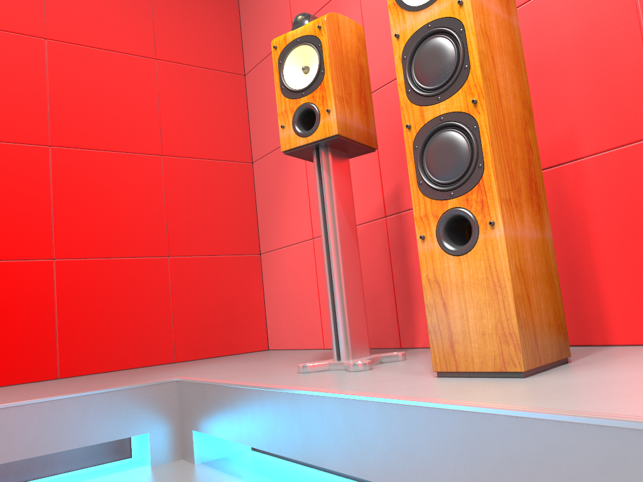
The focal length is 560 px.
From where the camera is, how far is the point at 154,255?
2.62 metres

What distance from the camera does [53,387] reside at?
1917 mm

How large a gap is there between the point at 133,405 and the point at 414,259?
1.06 m

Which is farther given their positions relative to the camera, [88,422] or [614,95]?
[88,422]

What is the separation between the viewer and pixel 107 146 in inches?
101

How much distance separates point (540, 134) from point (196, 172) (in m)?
1.75

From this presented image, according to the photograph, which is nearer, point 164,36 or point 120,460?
point 120,460

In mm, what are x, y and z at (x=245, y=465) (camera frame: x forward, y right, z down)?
(1599, -217, 645)

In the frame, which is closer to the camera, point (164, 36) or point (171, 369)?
point (171, 369)

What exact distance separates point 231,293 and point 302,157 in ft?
4.24

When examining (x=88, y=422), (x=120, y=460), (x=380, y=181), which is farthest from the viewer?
(x=380, y=181)

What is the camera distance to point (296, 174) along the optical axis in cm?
265

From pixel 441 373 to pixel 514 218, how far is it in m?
0.36

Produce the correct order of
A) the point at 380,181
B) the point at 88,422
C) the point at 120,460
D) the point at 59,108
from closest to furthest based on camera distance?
the point at 88,422, the point at 120,460, the point at 380,181, the point at 59,108

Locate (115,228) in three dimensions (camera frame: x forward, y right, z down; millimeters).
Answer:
(2536, -939, -59)

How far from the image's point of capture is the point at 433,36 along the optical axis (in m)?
1.20

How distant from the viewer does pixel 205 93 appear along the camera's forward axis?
115 inches

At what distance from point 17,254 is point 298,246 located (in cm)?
119

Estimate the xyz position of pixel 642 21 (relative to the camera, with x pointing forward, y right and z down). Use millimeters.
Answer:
(1371, 791, -542)

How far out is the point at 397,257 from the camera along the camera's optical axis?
2091 mm

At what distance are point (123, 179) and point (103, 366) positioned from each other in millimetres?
851

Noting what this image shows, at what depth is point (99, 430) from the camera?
5.33 ft

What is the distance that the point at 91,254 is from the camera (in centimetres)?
246
